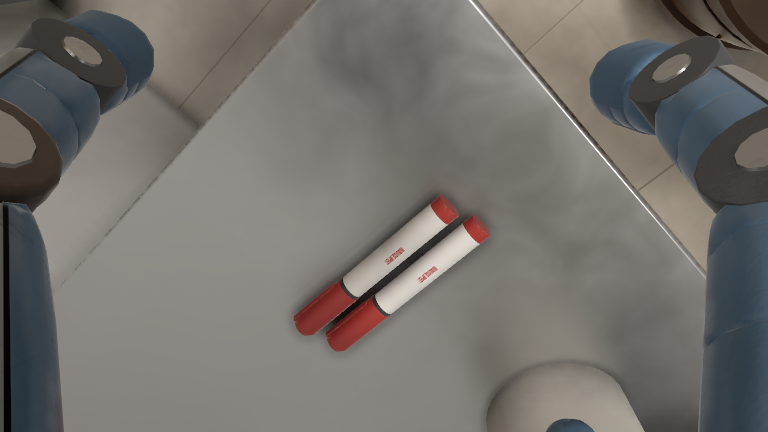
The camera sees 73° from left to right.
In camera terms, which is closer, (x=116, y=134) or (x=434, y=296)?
(x=434, y=296)

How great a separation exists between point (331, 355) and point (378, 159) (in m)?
0.159

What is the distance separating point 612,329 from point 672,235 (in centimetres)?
8.1

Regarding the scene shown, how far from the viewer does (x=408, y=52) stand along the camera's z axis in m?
0.289

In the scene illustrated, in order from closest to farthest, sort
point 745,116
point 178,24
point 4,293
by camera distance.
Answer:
point 4,293 < point 745,116 < point 178,24

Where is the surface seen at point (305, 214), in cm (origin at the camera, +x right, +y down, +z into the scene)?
(-5.0, -0.1, 33.5)

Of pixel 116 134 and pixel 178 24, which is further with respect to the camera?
pixel 178 24

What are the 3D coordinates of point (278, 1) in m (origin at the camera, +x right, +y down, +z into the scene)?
(-0.217, -0.441, 1.076)

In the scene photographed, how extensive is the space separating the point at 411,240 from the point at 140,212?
174 mm

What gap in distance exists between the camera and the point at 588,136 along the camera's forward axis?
311 millimetres

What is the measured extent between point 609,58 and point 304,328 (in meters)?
0.272

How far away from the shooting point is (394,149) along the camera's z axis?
31.4 cm

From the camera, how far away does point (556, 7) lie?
3.540 feet

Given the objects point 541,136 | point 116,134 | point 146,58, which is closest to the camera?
point 146,58

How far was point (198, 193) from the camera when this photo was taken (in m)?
0.328

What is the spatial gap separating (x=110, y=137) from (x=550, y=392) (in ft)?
2.848

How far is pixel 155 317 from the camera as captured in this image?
37.3 centimetres

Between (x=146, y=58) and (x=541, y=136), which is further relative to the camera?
(x=541, y=136)

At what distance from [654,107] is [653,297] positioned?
29.4 cm

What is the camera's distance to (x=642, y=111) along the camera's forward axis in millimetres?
115

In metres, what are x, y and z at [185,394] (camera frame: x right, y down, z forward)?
(-0.154, 0.139, 0.407)

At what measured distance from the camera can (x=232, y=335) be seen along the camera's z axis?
38.0 centimetres

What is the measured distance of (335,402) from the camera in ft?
1.344
